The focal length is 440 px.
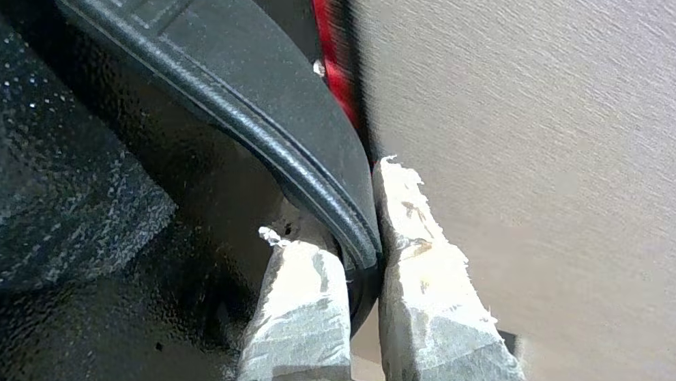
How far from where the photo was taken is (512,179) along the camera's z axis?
0.740 ft

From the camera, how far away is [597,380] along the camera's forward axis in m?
0.369

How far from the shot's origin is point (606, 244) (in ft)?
0.795

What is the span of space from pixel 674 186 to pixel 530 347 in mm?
201

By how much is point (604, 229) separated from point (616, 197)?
0.083ft

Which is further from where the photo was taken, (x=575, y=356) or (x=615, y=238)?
(x=575, y=356)

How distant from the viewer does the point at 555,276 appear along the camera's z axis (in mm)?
278

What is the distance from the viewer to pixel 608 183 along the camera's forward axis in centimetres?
21.0

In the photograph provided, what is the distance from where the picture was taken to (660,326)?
0.284 m

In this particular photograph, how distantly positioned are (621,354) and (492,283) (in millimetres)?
117

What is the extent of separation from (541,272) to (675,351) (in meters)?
0.116

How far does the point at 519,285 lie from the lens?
0.297 m

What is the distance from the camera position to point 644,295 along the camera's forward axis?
0.265 m

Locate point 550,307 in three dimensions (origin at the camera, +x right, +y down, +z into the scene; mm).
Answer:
(145, 80, 306)

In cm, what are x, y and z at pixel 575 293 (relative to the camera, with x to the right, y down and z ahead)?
(15.1, 6.6, 28.5)

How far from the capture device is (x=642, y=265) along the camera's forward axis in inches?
9.70

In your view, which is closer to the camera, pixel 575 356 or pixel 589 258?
pixel 589 258

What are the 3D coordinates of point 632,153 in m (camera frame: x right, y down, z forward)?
(0.127, -0.016, 0.195)

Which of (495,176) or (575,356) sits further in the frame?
(575,356)

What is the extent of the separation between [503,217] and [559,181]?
39 mm

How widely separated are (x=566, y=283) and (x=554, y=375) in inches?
6.22
